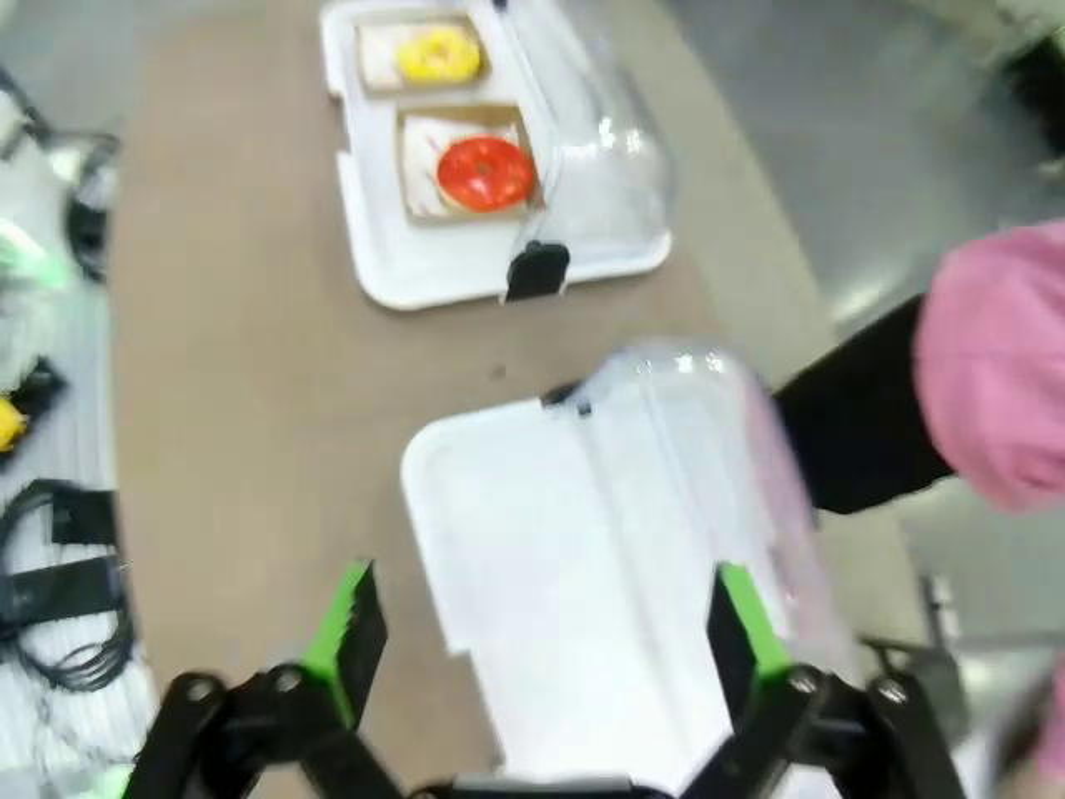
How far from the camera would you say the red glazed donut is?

54.7 centimeters.

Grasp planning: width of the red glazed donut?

Approximately 9.3 centimeters.

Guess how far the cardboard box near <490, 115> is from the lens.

Its depth is about 58.6 centimeters.

